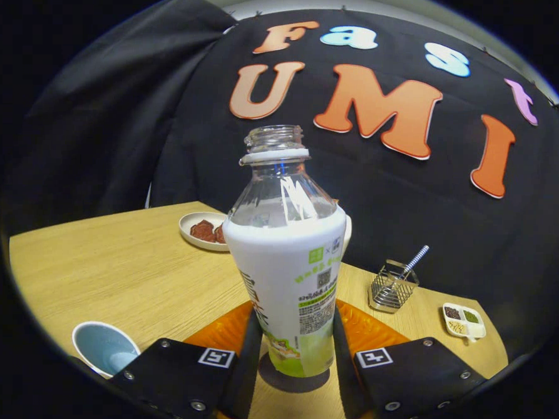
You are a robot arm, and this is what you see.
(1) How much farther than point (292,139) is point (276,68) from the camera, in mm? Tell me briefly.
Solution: Around 464 mm, I think.
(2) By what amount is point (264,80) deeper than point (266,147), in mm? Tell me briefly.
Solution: Estimated 491 mm.
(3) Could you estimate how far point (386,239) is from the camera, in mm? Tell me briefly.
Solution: Maybe 480 mm.
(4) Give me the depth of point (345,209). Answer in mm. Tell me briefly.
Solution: Roughly 518 mm.
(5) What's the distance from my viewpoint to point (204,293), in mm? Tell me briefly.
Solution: Estimated at 293 mm.
